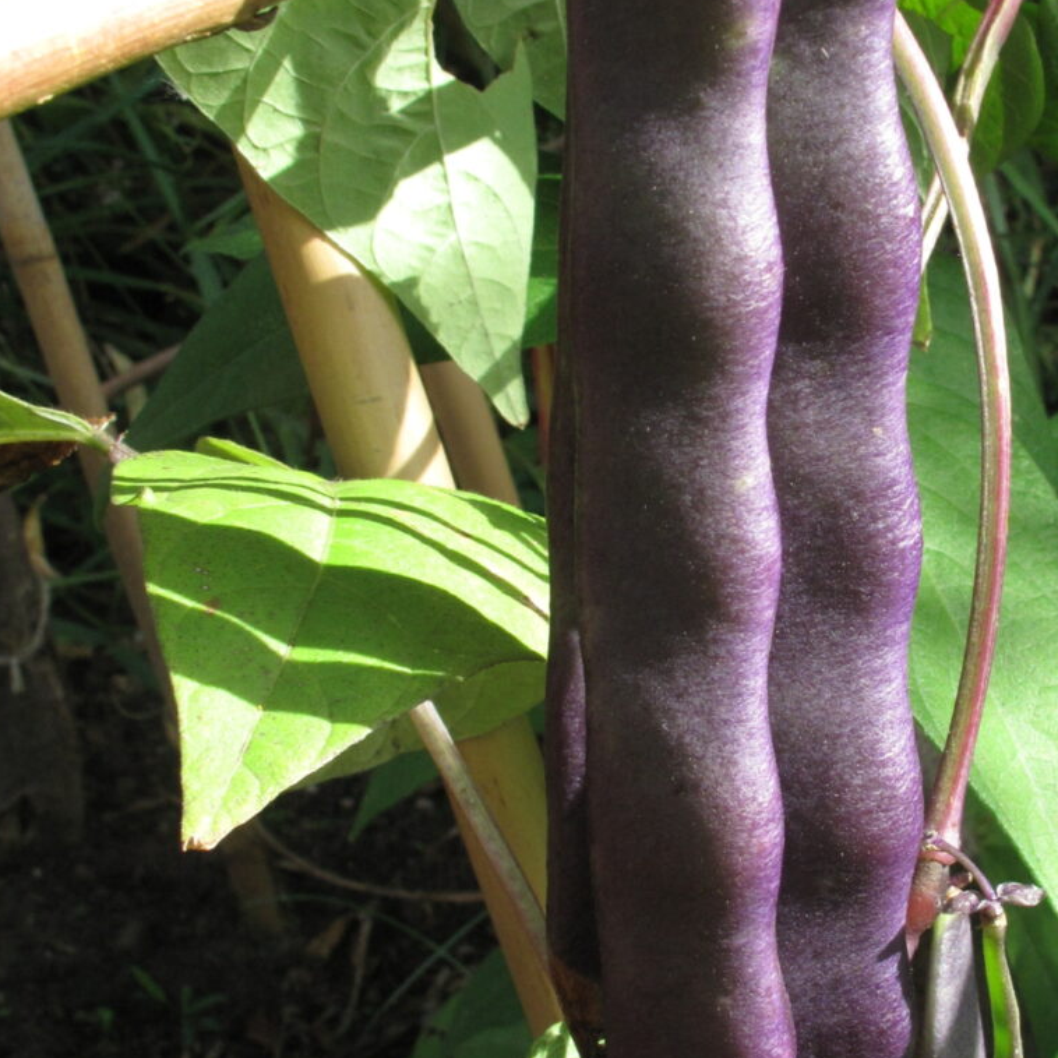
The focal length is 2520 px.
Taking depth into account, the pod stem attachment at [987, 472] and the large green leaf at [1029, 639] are 4.3 centimeters apart.
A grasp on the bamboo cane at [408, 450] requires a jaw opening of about 1.2 centimeters.
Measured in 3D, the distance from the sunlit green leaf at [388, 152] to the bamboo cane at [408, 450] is 3.4 centimeters.
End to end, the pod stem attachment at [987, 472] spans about 9.3 centimeters.
